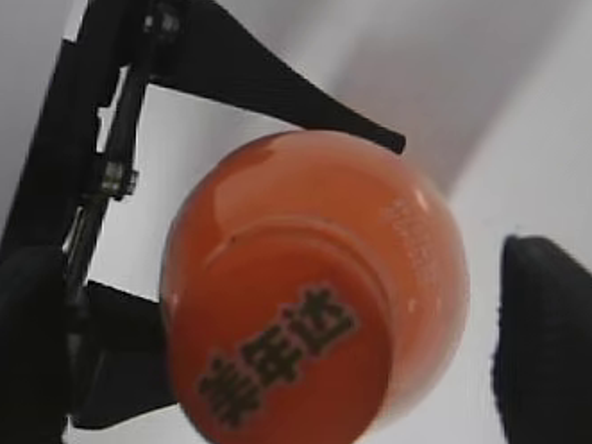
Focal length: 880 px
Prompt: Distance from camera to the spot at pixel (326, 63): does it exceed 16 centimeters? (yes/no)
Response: Yes

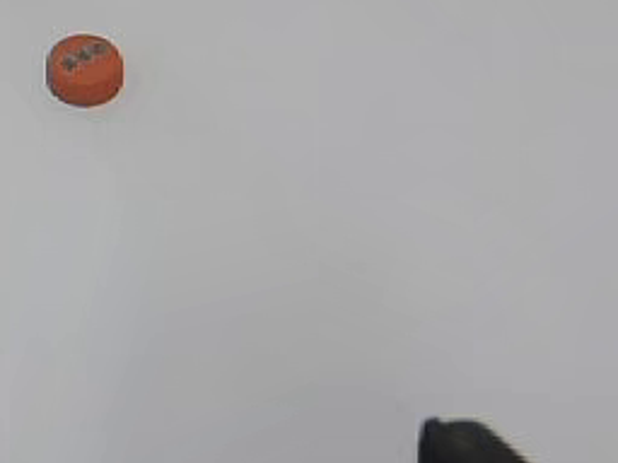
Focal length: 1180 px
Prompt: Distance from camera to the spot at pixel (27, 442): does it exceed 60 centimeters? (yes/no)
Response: No

